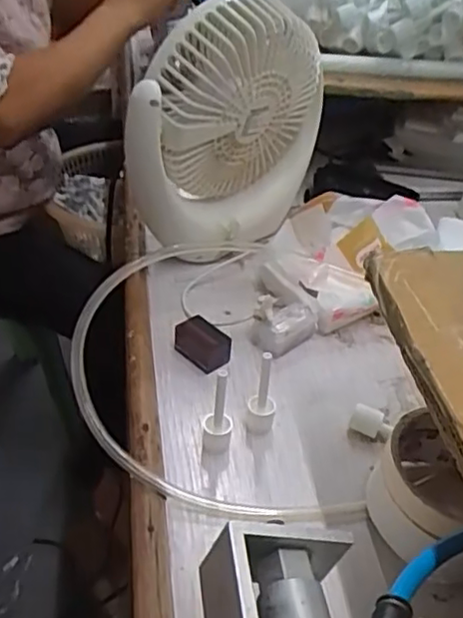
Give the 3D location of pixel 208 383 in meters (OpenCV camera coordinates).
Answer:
(-0.017, 0.054, 0.457)

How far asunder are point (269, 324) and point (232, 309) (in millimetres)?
61

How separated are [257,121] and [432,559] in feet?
1.266

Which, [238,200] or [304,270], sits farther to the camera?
[238,200]

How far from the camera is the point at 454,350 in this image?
11.31 inches

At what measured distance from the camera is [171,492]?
0.373m

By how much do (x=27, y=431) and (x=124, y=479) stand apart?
1.730 feet

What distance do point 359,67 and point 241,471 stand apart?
1.482ft

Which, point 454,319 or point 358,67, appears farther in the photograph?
point 358,67

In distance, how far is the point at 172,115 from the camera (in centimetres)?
48.0

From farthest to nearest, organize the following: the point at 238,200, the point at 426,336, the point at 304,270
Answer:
the point at 238,200 → the point at 304,270 → the point at 426,336

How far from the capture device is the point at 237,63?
49.6 cm

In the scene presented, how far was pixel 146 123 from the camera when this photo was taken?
496 mm

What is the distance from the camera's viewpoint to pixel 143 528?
1.161 ft

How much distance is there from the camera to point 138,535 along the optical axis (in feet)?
1.159

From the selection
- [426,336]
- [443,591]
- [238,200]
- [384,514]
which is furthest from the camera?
[238,200]

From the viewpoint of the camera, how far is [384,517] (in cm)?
37.3

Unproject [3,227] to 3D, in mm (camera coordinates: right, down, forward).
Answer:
(-316, -113, 899)

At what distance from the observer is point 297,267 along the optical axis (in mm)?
519

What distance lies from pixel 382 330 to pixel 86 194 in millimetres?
657

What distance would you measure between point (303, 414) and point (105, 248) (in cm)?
59.5

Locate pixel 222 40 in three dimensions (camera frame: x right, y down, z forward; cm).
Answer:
(-0.7, -19.8, 47.4)

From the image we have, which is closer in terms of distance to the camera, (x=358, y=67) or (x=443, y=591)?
(x=443, y=591)
